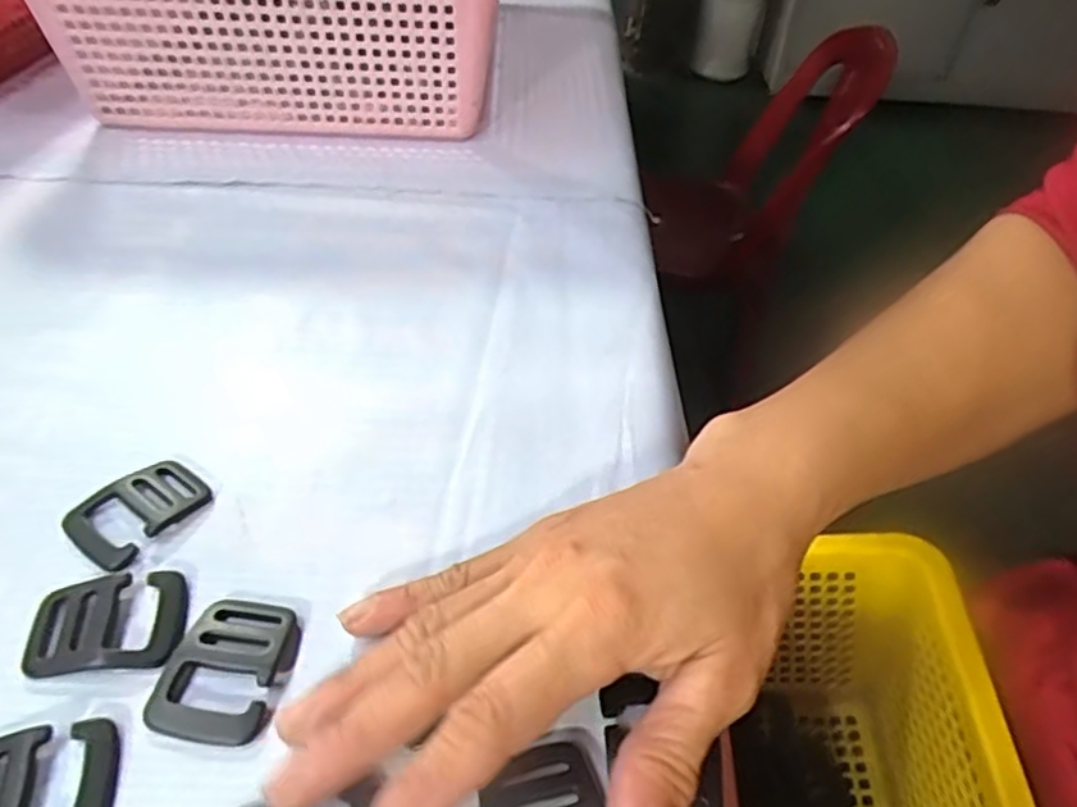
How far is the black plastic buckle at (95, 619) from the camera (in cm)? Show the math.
Endpoints: (28, 633), (187, 618)
Real size ≈ 4.8 cm
Apparent size = √((187 − 28)² + (633 − 618)²) = 160 px
Focal length ≈ 780 px
Distance = focal length × real size / apparent size = 780 × 4.8 / 160 = 23.4 cm
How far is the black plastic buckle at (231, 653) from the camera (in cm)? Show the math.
Endpoints: (258, 601), (193, 743)
Real size ≈ 4.6 cm
Apparent size = √((258 − 193)² + (743 − 601)²) = 156 px
Distance = focal length × real size / apparent size = 780 × 4.6 / 156 = 23.0 cm
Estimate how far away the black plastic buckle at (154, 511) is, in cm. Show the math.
Endpoints: (81, 553), (189, 469)
Real size ≈ 4.8 cm
Apparent size = √((189 − 81)² + (553 − 469)²) = 137 px
Distance = focal length × real size / apparent size = 780 × 4.8 / 137 = 27.3 cm
